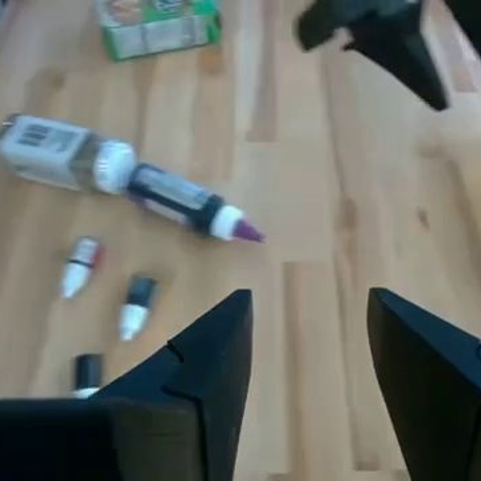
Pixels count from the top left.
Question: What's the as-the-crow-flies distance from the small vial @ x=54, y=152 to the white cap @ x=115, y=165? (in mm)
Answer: 50 millimeters

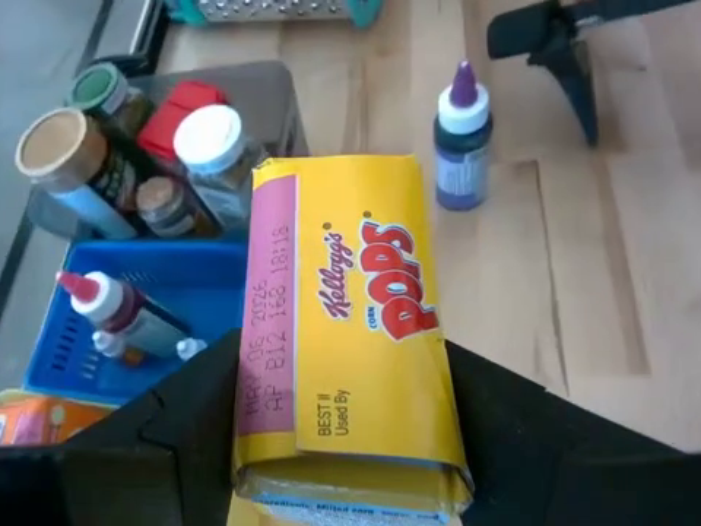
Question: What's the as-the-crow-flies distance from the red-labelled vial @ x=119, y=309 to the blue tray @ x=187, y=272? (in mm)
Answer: 79 millimeters

